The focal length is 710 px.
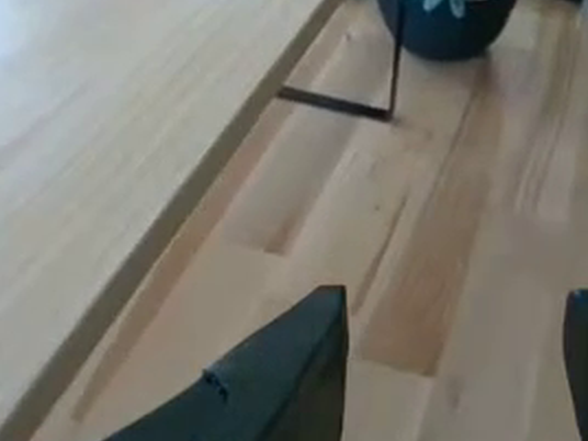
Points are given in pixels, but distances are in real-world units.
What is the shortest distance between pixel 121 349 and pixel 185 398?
27.4 centimetres

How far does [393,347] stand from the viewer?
0.328 m

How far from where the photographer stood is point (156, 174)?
0.200 m

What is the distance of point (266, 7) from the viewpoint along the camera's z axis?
0.861 ft

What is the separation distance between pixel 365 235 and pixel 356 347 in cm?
7.1

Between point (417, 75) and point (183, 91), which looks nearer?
point (183, 91)

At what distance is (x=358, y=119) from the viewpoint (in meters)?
0.449

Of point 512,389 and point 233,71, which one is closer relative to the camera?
point 233,71

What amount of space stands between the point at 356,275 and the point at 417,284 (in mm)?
31

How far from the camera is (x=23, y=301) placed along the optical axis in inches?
6.77

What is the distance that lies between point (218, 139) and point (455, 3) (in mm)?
265

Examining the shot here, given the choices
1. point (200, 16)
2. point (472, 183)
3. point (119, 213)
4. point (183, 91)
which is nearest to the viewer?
point (119, 213)

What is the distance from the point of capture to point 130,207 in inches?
7.54

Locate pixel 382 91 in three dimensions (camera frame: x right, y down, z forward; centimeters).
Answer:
(6.0, -8.6, 46.9)

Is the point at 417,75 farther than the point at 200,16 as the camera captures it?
Yes

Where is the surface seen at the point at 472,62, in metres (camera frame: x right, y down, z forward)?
(0.127, -0.112, 0.490)

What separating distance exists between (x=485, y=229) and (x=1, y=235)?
25.9cm

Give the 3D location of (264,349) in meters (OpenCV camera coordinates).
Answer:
(-0.003, 0.015, 0.083)

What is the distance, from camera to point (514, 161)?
41.5 cm

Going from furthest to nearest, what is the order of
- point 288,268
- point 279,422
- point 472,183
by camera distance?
point 472,183, point 288,268, point 279,422

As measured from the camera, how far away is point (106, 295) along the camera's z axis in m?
0.175

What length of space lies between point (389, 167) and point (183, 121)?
0.219m

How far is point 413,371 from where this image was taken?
1.045 ft
